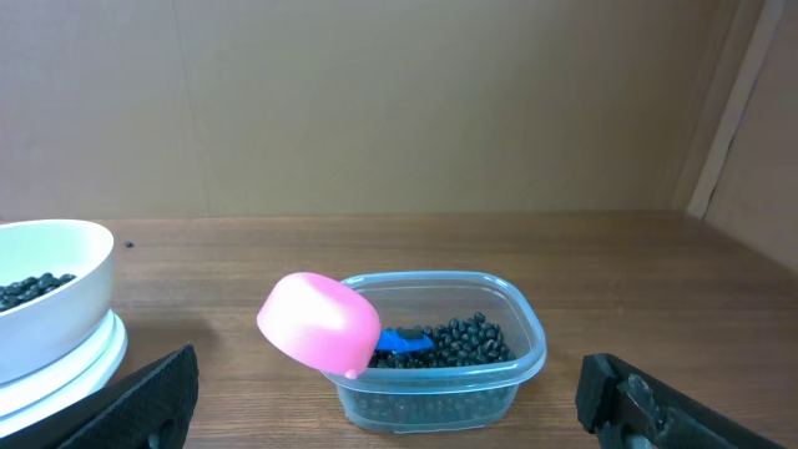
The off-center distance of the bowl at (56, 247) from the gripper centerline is 31.3 centimeters to the left.
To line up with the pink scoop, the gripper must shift left.
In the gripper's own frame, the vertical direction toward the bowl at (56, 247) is down.
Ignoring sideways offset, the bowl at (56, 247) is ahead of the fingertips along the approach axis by 25.1 centimeters.
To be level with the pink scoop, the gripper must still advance 10.5 centimeters.
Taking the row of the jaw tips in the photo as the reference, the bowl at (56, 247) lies above it.
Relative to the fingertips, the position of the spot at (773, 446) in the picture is lower.
